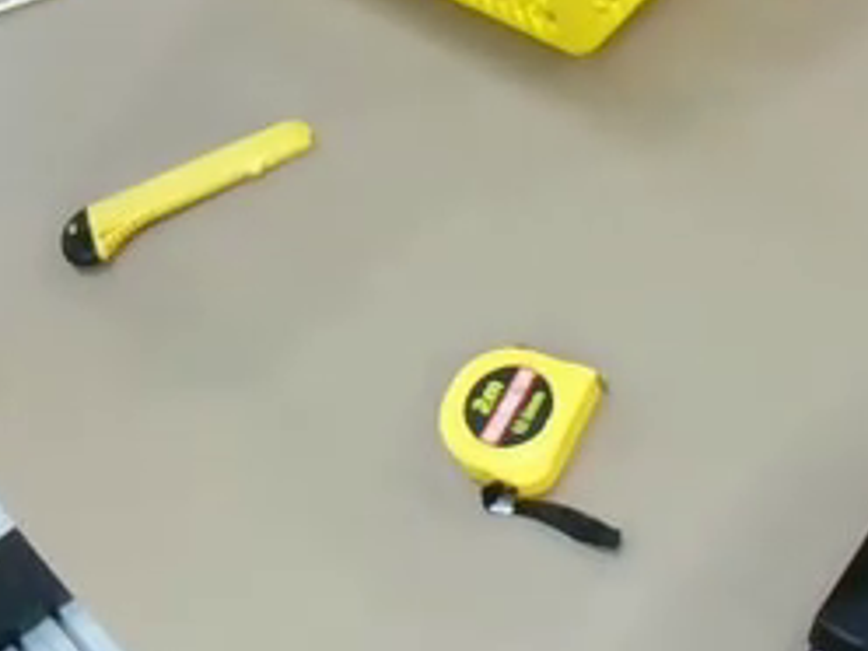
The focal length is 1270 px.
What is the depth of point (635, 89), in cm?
63.3
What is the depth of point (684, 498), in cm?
51.5
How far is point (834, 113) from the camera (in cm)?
60.0
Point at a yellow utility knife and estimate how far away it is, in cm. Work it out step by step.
Location: (131, 211)
Edges: (64, 253), (296, 124)
Size in the image = √((296 - 64)² + (253 - 124)²) = 265 px
Real size ≈ 14.1 cm
Distance = focal length × real size / size in the image = 1270 × 14.1 / 265 = 67.6 cm
